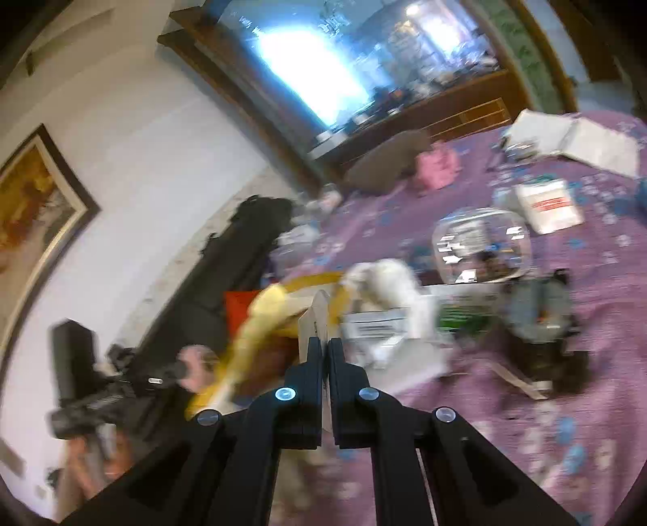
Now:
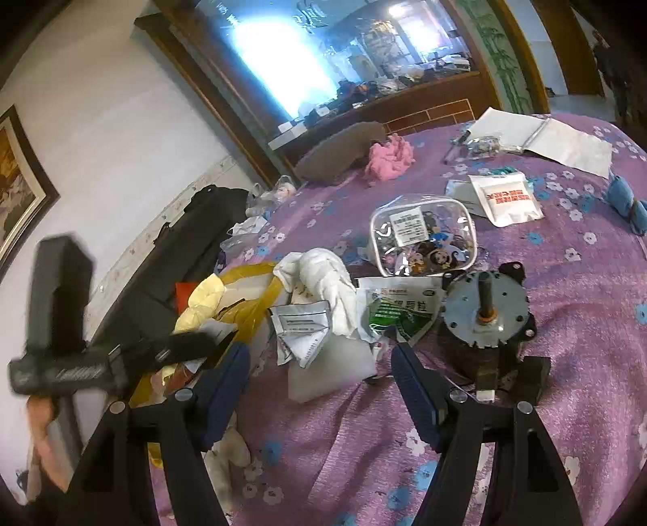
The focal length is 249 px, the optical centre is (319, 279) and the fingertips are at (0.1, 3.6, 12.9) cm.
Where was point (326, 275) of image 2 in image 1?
[398, 283]
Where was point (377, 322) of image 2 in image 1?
[446, 325]
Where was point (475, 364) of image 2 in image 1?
[533, 359]
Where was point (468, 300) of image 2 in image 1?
[524, 303]
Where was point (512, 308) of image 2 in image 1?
[559, 308]
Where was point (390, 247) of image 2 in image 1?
[451, 256]
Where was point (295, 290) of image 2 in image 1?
[365, 298]
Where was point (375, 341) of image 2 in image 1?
[444, 342]
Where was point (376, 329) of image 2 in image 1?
[445, 332]
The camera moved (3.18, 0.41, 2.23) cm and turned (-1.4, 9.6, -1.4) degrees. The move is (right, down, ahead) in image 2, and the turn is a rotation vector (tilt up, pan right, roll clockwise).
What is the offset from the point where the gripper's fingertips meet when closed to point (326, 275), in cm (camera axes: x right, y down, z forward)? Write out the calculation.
Match in image 1: (398, 283)
Lens distortion: too large to triangulate
Estimated depth ~ 22.7 cm
Right of the camera = (x - centre x) * depth / focal length = (326 - 319) * 22.7 / 249 = 0.6 cm
Down from the camera = (y - centre y) * depth / focal length = (275 - 279) * 22.7 / 249 = -0.4 cm
Offset = (right, down, depth) - fingertips = (0.6, -0.4, 22.7) - (0.1, 3.6, 12.9) = (0.5, -4.0, 9.8) cm
Is that point where the fingertips would close? no
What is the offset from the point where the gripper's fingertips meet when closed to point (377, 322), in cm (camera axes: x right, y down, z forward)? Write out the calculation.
Match in image 1: (446, 325)
Lens distortion: too large to triangulate
Estimated depth ~ 19.3 cm
Right of the camera ~ 4.6 cm
Down from the camera ~ 3.5 cm
Offset = (right, down, depth) - fingertips = (4.6, 3.5, 19.3) - (0.1, 3.6, 12.9) = (4.5, -0.1, 6.4) cm
Is that point where the fingertips would close? no
